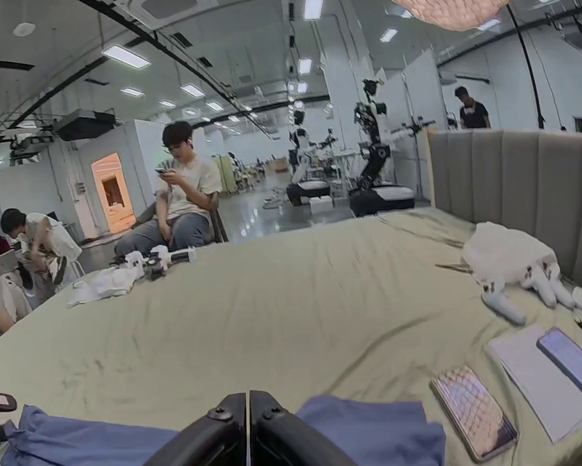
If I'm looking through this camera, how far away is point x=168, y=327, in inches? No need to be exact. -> 22 inches
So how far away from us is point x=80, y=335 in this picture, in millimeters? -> 566 millimeters
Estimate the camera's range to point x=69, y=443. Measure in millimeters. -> 210 millimeters
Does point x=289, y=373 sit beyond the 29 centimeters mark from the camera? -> Yes
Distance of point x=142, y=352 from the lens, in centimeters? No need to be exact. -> 48 centimeters
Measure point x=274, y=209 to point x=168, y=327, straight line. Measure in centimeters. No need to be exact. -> 414 centimeters
